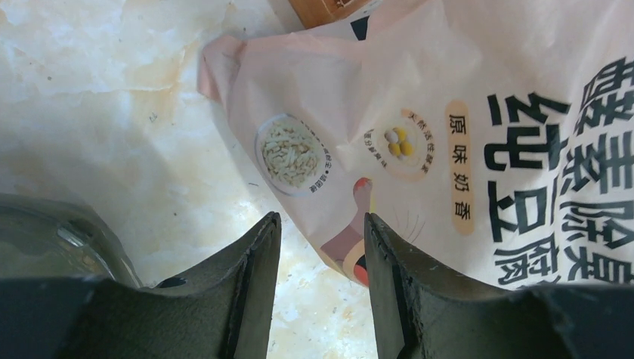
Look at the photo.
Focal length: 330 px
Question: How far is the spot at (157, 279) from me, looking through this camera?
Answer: Around 24.4cm

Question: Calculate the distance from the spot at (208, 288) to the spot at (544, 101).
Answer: Around 11.0cm

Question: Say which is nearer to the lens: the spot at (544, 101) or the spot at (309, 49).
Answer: The spot at (544, 101)

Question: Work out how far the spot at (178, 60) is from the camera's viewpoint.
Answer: Around 22.0cm

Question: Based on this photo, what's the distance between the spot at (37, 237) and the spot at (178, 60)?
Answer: Around 13.2cm

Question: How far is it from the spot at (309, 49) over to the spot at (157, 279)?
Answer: Around 19.7cm

